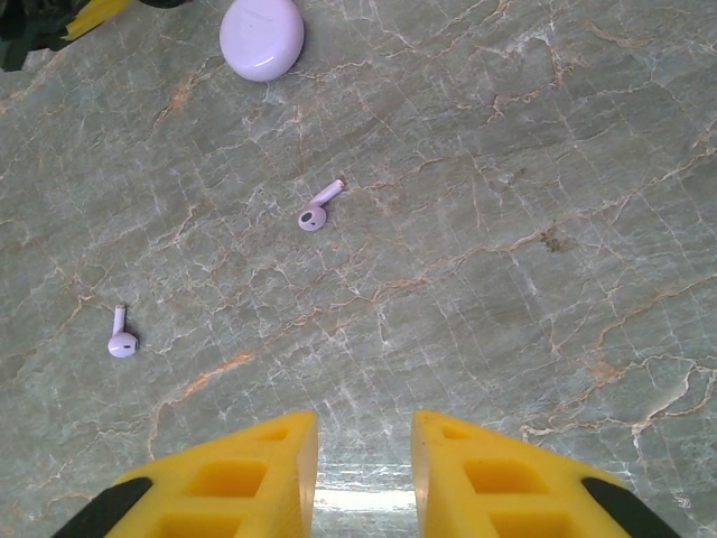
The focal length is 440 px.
Question: What's the depth of the round lilac puck-shaped charging case at (262, 36) in this frame?
Answer: 23.6 centimetres

Question: The gripper should point straight at the round lilac puck-shaped charging case at (262, 36). How far must it move in each in-plane direction?
Answer: 5.5 centimetres left; 8.1 centimetres up

